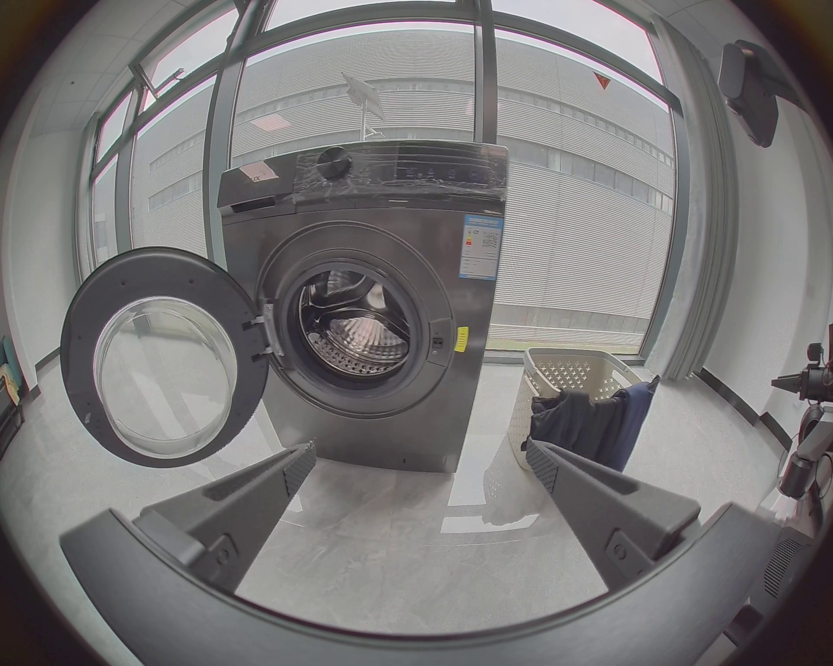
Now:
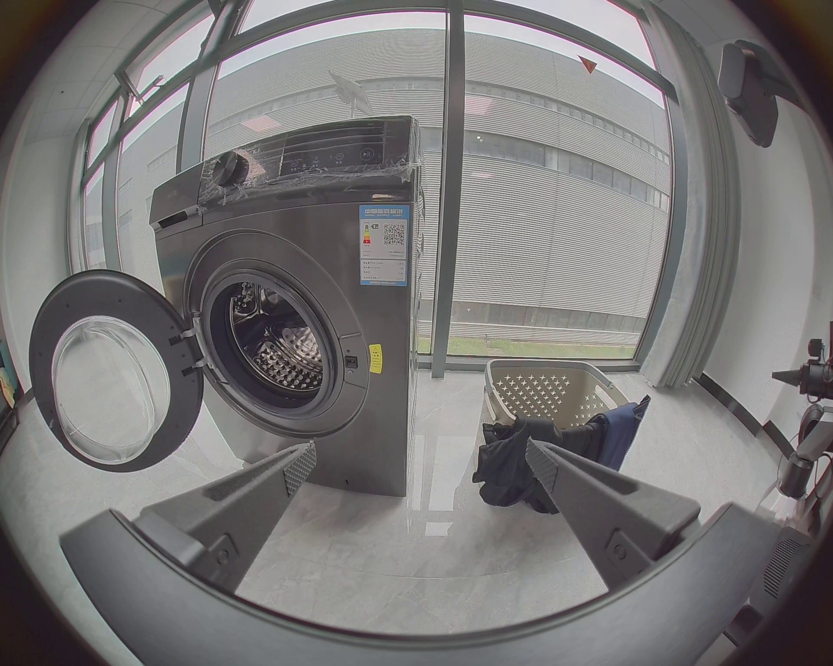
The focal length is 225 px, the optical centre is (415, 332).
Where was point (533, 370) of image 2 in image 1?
[561, 357]
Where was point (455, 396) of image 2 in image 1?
[483, 385]
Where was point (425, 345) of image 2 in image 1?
hidden
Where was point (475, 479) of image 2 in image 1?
[524, 447]
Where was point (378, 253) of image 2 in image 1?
[476, 253]
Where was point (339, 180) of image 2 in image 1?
[450, 191]
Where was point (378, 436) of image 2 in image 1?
[447, 411]
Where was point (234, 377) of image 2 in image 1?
[305, 363]
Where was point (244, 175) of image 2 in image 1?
[351, 172]
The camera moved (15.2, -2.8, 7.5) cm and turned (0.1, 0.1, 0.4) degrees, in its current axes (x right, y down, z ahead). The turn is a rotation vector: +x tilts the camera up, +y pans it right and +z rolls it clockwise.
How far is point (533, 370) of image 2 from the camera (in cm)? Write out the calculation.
In image 1: (561, 357)
Lens distortion: too large to triangulate
Depth by eye ~ 62.8 cm
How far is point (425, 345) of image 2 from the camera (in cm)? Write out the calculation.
In image 1: hidden, so can't triangulate
Depth by eye ~ 117.9 cm
